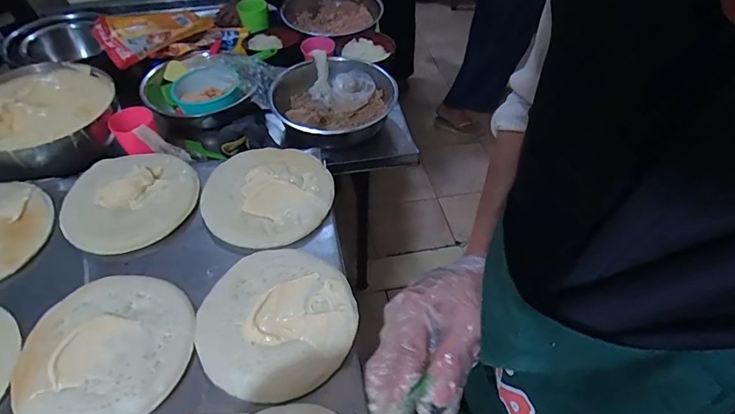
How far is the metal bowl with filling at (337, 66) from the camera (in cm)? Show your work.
Opposite edges: (268, 97), (398, 97)
Real size ≈ 27.8 cm
Apparent size = 398 - 268 = 130 px
Focal length ≈ 430 px
Distance = focal length · real size / apparent size = 430 · 27.8 / 130 = 92.0 cm
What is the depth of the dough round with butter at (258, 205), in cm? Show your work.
Opposite edges: (200, 199), (333, 199)
Real size ≈ 21.6 cm
Apparent size = 333 - 200 = 133 px
Distance = focal length · real size / apparent size = 430 · 21.6 / 133 = 69.8 cm
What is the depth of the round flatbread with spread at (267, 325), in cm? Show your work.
Opposite edges: (195, 328), (358, 327)
Real size ≈ 20.9 cm
Apparent size = √((358 - 195)² + (328 - 327)²) = 163 px
Distance = focal length · real size / apparent size = 430 · 20.9 / 163 = 55.1 cm
